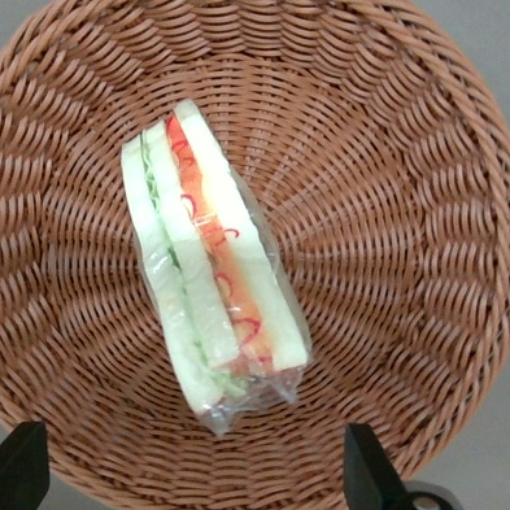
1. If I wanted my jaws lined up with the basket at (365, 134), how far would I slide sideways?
8.3 cm to the right.
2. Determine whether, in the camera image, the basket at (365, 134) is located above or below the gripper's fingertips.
Above.
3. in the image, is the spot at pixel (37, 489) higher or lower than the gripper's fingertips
Lower.
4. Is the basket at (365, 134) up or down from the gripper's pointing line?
Up.
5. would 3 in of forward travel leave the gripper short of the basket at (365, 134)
Yes.
